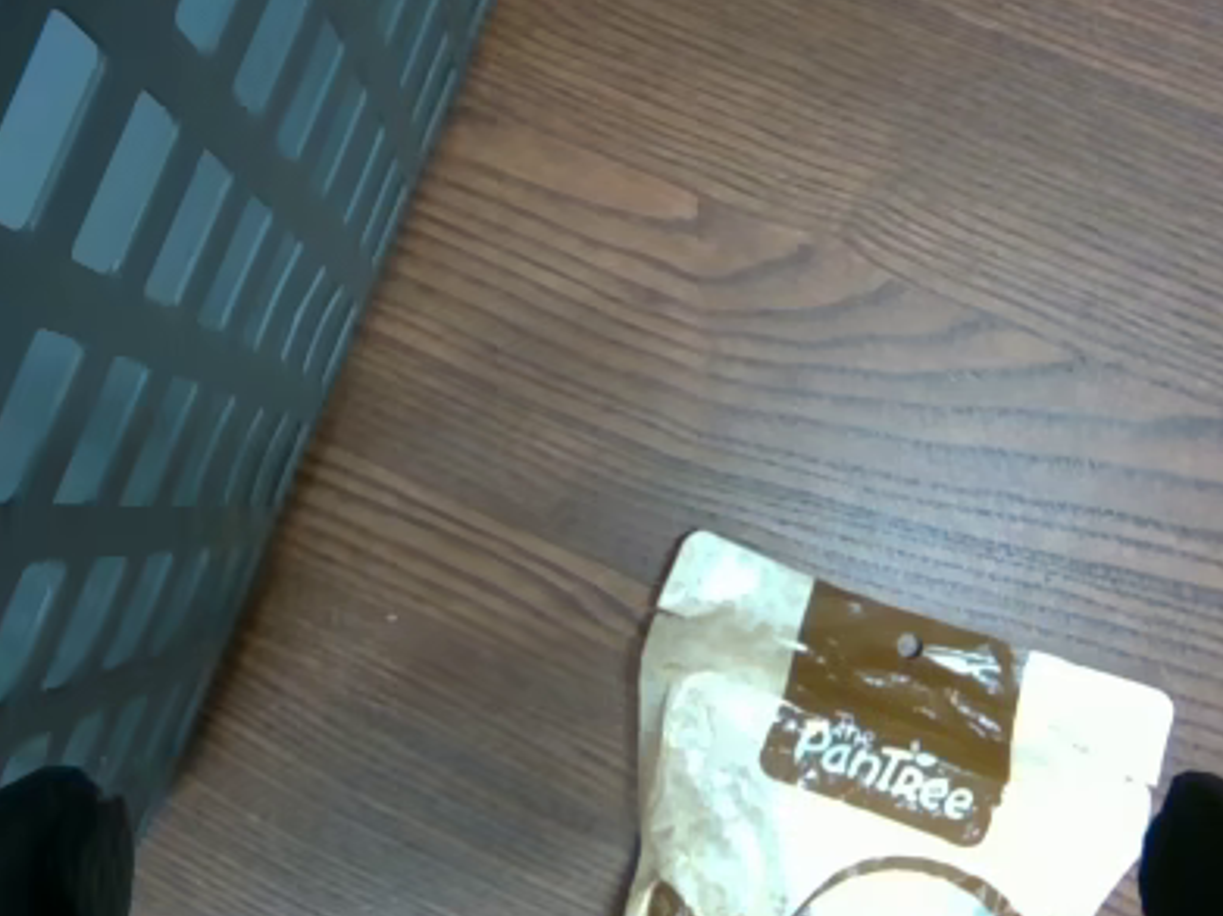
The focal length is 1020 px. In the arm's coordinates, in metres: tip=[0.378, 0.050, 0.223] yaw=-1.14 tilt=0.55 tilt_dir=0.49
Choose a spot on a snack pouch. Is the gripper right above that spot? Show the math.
Snack pouch: at (899, 814)
Where the gripper would land: (623, 648)
Gap right in the image: about 0.081 m
Gap up in the image: about -0.046 m
Image right, in the arm's axes = (cos(yaw), sin(yaw)) = (cos(-1.14), sin(-1.14)) = (0.418, -0.909)
Image up, in the arm's axes = (-sin(yaw), cos(yaw)) = (0.909, 0.418)
Move = gap right * image right + gap up * image up = 0.081 * (0.418, -0.909) + (-0.046) * (0.909, 0.418) = (-0.008, -0.093) m
New position = tip + move = (0.378, 0.050) + (-0.008, -0.093) = (0.370, -0.043) m
Length of the move = sqrt((-0.008)^2 + (-0.093)^2) = 0.093 m
Lined up (within 0.02 m)? 0.093 >= 0.02, so no
